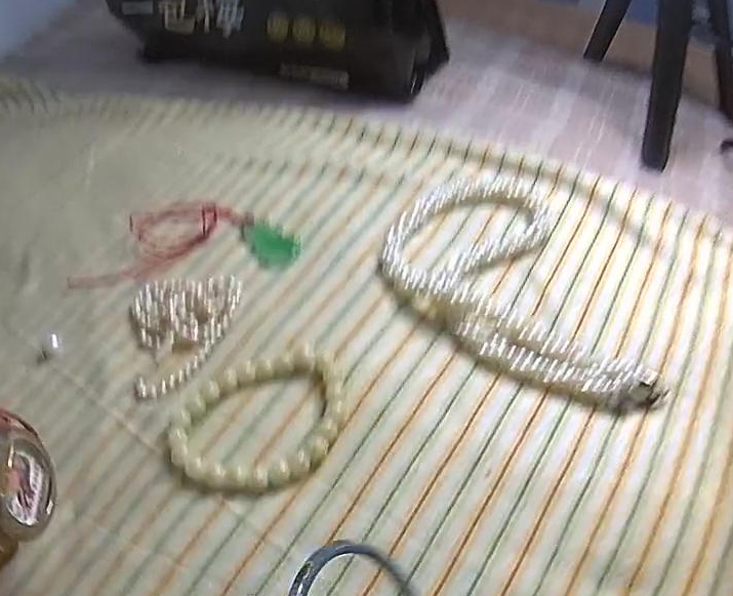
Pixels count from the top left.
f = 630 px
Prompt: Does the camera see the spot at (619, 405) at a greater distance than the spot at (698, 553)? Reply YES or NO.
Response: YES

Prompt: Give me the depth of the spot at (339, 481). I need it in mm. Roughly is fine. Tell me briefly.
Response: Its depth is about 201 mm.

Prompt: Let me know the depth of the spot at (565, 441). I need it in mm. Roughly is fine. Tell me briefly.
Response: 208 mm, roughly.

Prompt: Which one is more distant from the lens: the spot at (47, 512) or the spot at (684, 394)? Tell me briefly.
Response: The spot at (684, 394).

Prompt: What's the depth to the spot at (103, 505) in mm? Roughly is fine. Tell me briefly.
Response: Approximately 199 mm.

